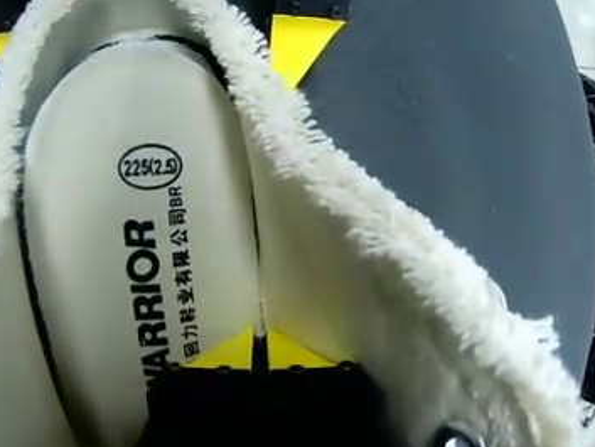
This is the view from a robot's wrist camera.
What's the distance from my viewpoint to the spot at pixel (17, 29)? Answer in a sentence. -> The spot at pixel (17, 29) lies at roughly 2.2 inches from the camera.
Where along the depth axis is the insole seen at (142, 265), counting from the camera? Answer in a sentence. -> From the viewpoint of this photo, the insole seen at (142, 265) is 3.0 inches away.
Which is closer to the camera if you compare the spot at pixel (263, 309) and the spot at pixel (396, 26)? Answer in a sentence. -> Looking at the spot at pixel (263, 309) and the spot at pixel (396, 26), the camera sits closer to the spot at pixel (263, 309).
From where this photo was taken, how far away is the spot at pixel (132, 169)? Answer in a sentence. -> The depth of the spot at pixel (132, 169) is 2.9 inches.
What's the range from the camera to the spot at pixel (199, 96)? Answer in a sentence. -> The range from the camera to the spot at pixel (199, 96) is 3.1 inches.
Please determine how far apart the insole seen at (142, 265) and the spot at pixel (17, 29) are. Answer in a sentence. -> A straight line from the insole seen at (142, 265) to the spot at pixel (17, 29) would be 2.6 inches long.
